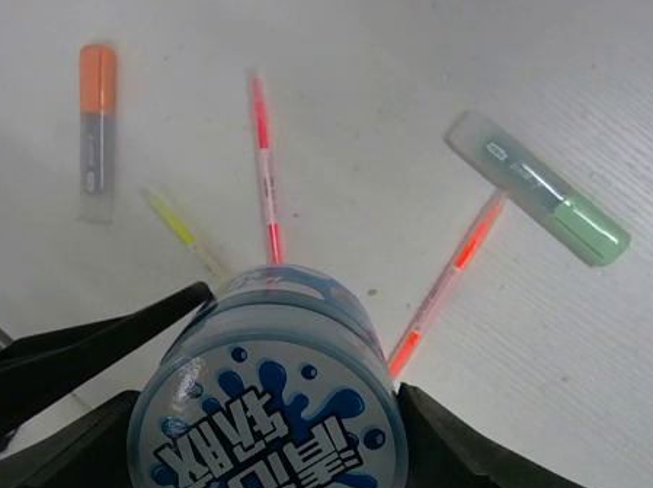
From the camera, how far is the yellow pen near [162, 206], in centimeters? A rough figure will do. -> About 40 cm
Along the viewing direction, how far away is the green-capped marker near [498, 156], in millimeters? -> About 330 mm
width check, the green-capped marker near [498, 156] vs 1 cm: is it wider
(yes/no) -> Yes
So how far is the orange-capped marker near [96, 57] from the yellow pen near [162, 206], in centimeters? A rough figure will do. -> About 11 cm
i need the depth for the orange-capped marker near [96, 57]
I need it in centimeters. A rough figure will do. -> About 38 cm
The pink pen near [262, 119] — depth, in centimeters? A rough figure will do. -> About 37 cm
